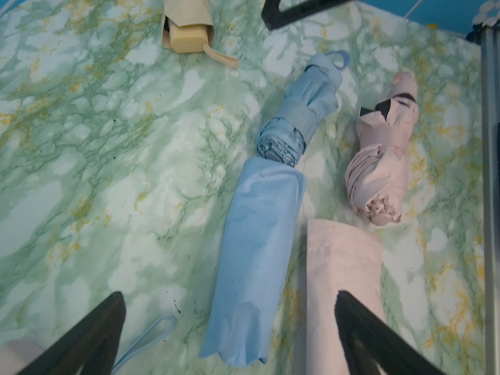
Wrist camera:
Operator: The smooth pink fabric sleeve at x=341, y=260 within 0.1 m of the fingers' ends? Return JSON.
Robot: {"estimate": false}
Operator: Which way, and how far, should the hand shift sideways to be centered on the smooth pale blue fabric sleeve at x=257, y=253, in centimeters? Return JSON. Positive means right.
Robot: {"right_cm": 2.6}
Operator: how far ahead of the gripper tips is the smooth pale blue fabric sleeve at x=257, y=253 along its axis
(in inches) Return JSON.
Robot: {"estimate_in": 2.9}
